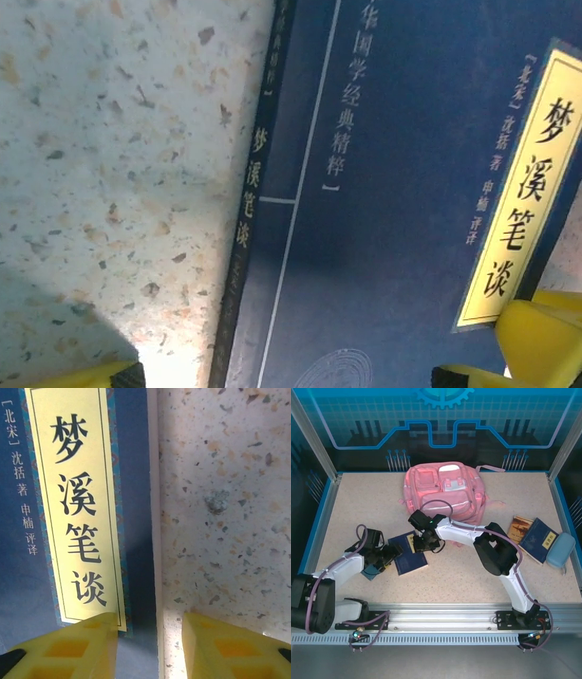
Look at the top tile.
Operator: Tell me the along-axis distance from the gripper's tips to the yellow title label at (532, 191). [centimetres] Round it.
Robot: Looks like 6 cm.
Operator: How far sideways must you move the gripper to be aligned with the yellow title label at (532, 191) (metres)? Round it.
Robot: Close to 0.08 m to the right.
